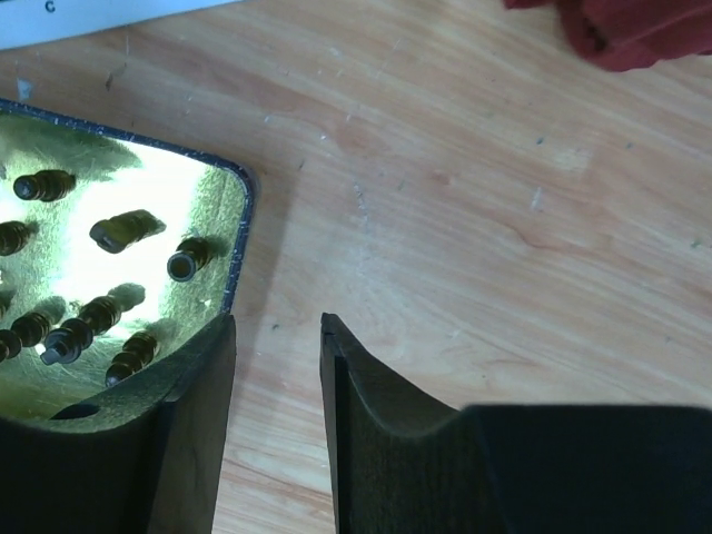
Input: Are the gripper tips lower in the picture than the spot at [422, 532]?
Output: no
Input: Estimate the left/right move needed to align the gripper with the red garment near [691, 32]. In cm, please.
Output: right: 17.7
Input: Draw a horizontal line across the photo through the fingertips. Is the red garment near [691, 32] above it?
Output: yes
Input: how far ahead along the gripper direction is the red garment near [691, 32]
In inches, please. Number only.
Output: 5.1
